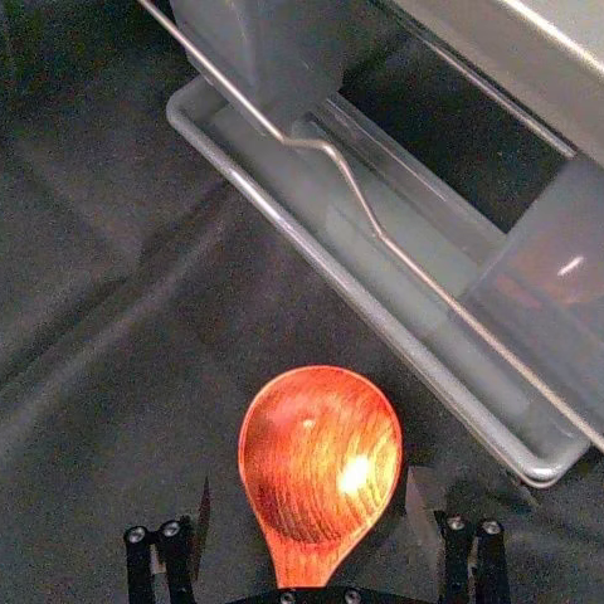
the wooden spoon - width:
6.1 cm
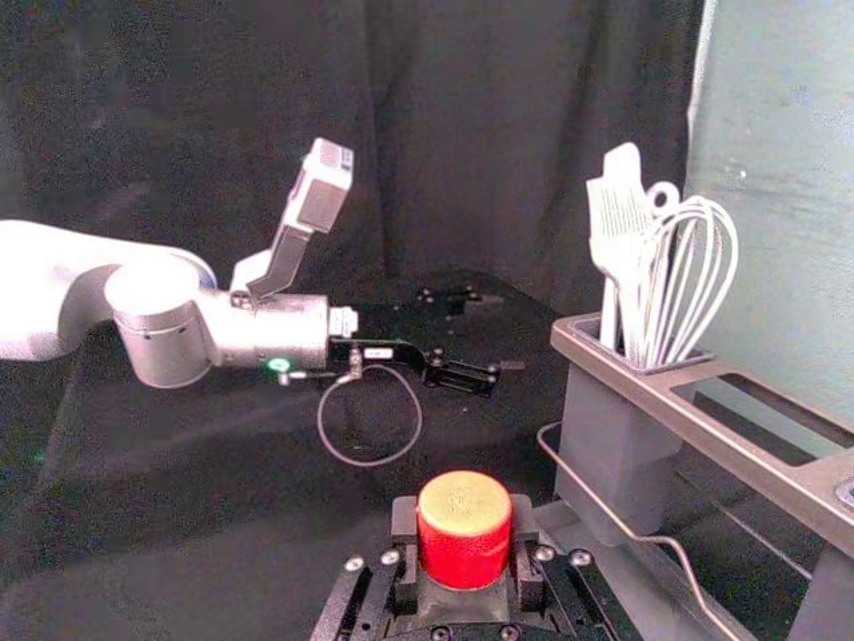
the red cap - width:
2.4 cm
